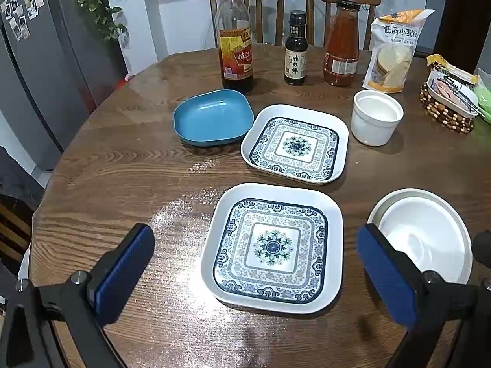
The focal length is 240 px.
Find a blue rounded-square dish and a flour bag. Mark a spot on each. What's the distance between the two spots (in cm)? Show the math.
Blue rounded-square dish: at (218, 116), depth ~ 41.7 cm
Flour bag: at (395, 32), depth ~ 39.0 cm
Gap across the image ~ 40.0 cm
Depth gap = 41.7 - 39.0 = 2.7 cm
Total distance = sqrt(gap across the image**2 + depth gap**2) = sqrt(40.0**2 + 2.7**2) = 40.1 cm
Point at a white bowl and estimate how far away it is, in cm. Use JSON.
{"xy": [378, 127], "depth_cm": 32.8}
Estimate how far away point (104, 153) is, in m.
0.372
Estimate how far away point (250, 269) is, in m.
0.241
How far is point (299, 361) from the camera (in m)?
0.171
